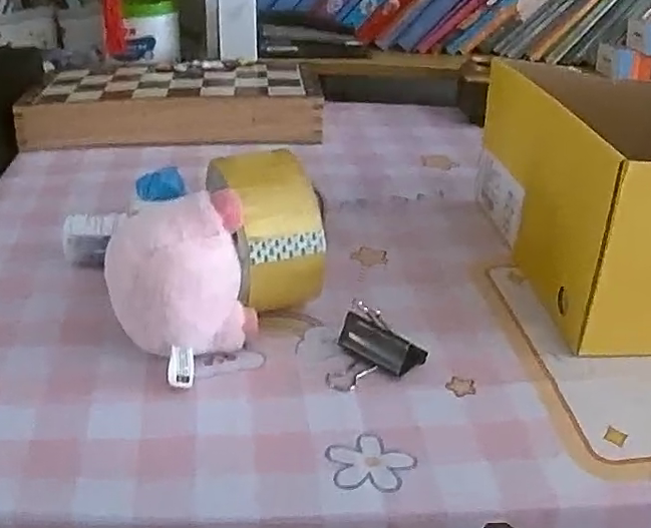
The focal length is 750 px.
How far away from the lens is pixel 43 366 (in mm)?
373

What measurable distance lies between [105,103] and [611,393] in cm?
49.2

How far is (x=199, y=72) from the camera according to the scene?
730 millimetres

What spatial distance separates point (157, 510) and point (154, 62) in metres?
0.586

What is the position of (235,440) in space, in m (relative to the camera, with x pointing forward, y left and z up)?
(0.333, 0.041, -0.080)

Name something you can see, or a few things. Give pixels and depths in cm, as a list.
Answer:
- pink plush pig (177, 281): 35.4 cm
- yellow tape roll (273, 224): 38.5 cm
- black binder clip (379, 345): 38.4 cm
- wooden chessboard box (167, 100): 65.6 cm

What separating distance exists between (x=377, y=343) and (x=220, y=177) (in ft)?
0.400

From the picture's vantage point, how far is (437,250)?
20.07 inches

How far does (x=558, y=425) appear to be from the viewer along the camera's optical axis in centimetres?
35.5

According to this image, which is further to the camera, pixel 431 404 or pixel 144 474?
pixel 431 404

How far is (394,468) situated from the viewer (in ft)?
1.059

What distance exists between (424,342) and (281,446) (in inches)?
4.61

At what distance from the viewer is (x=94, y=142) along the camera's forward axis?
26.13 inches

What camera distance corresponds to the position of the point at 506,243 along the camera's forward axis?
522 millimetres

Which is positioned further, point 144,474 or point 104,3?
point 104,3

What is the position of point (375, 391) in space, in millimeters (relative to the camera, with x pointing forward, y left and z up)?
(371, -25, -63)

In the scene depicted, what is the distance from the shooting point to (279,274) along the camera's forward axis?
392mm

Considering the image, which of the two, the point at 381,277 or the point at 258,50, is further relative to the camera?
the point at 258,50
